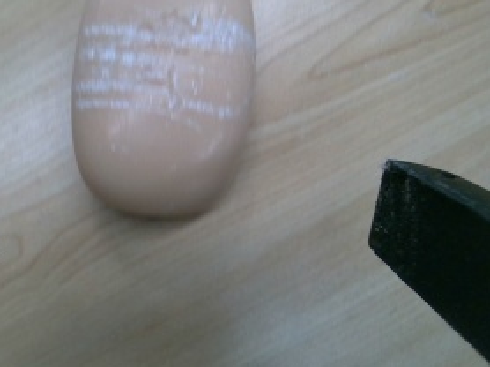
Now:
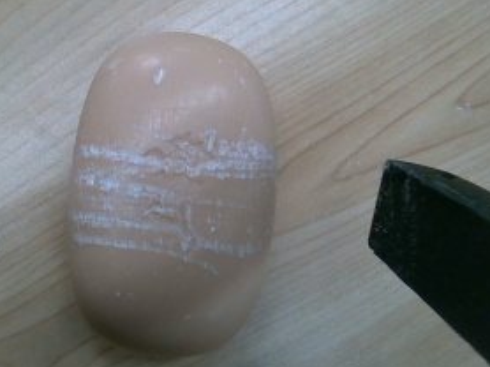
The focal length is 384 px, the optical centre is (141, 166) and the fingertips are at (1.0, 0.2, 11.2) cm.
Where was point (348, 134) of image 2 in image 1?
[324, 38]
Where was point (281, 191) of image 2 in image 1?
[262, 85]
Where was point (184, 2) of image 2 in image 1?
out of view
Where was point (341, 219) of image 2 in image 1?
[317, 113]
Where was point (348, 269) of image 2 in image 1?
[323, 155]
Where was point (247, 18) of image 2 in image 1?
out of view
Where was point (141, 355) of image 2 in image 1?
[138, 228]
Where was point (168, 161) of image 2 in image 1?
[157, 34]
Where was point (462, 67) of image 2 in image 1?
out of view
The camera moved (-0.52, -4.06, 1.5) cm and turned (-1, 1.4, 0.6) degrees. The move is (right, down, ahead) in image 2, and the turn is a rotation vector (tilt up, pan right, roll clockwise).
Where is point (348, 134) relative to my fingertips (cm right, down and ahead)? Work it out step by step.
Match in image 1: (324, 38)
Lens distortion: small
Without the rotation = (324, 38) rotated by (1, -1.4, -0.6) degrees = (312, 30)
Parallax in y = 30 - 134 = -104 px
Pixels from centre = 30 - 166 = -136 px
Depth = (focal length · move down - pixels from centre · move ahead) / parallax = (384 · (-4.06) - (-136) · 1.5) / (-104) = (-1559.04 - (-204)) / (-104) = -1355.04 / (-104) = 13.0 cm
Right of the camera = (x - centre x) · depth / focal length = (348 - 141) · 13.0 / 384 = 7.0 cm
Down from the camera = (y - centre y) · depth / focal length = (134 - 166) · 13.0 / 384 = -1.1 cm
From the fingertips = (right, down, depth) - fingertips = (7.0, -1.1, 13.0) - (1.0, 0.2, 11.2) = (6.0, -1.3, 1.8) cm
Would the fingertips close on that exact spot? no
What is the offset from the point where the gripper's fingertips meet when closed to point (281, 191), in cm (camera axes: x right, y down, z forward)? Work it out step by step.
Match in image 1: (262, 85)
Lens distortion: small
Without the rotation = (262, 85) rotated by (1, -1.4, -0.6) degrees = (251, 77)
Parallax in y = 77 - 191 = -114 px
Pixels from centre = 77 - 166 = -89 px
Depth = (focal length · move down - pixels from centre · move ahead) / parallax = (384 · (-4.06) - (-89) · 1.5) / (-114) = (-1559.04 - (-133.5)) / (-114) = -1425.54 / (-114) = 12.5 cm
Right of the camera = (x - centre x) · depth / focal length = (281 - 141) · 12.5 / 384 = 4.6 cm
Down from the camera = (y - centre y) · depth / focal length = (191 - 166) · 12.5 / 384 = 0.8 cm
From the fingertips = (right, down, depth) - fingertips = (4.6, 0.8, 12.5) - (1.0, 0.2, 11.2) = (3.6, 0.6, 1.3) cm
Would the fingertips close on that exact spot? maybe
